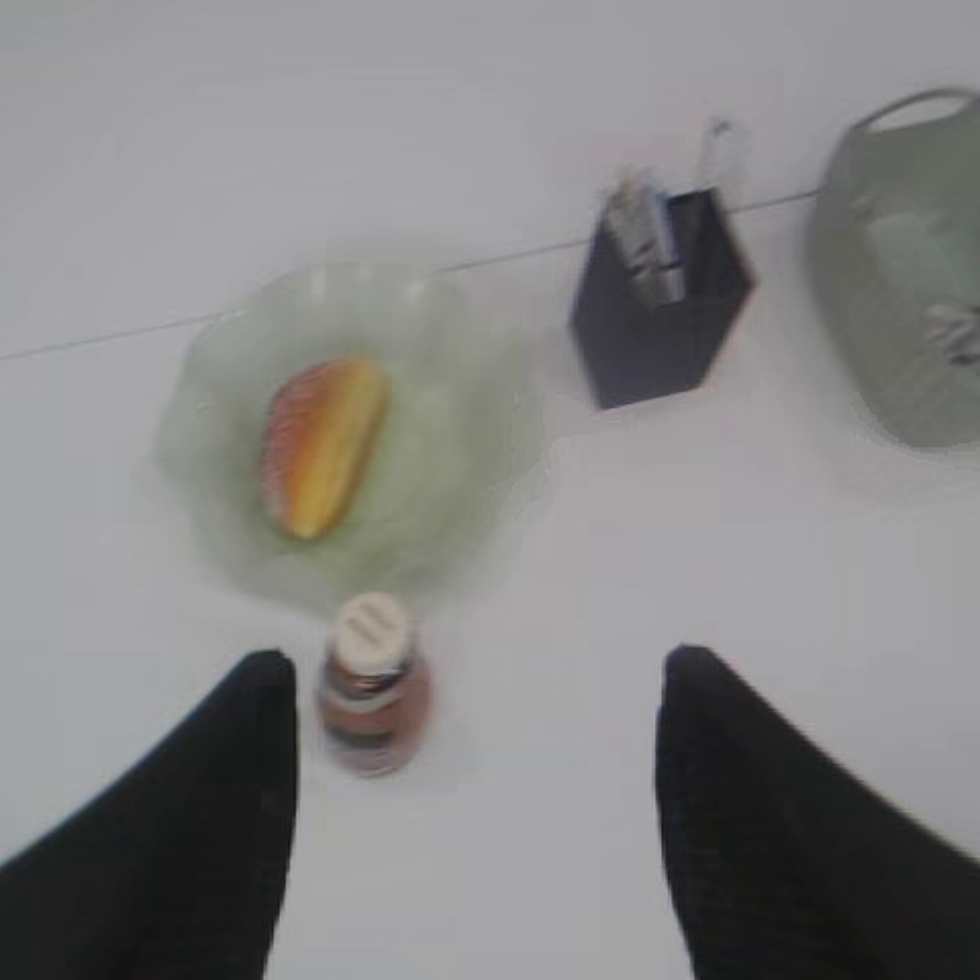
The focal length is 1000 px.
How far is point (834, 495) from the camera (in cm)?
61.8
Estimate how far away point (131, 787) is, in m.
0.087
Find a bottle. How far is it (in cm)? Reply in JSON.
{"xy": [372, 699], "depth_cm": 43.3}
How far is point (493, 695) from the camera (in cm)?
55.7
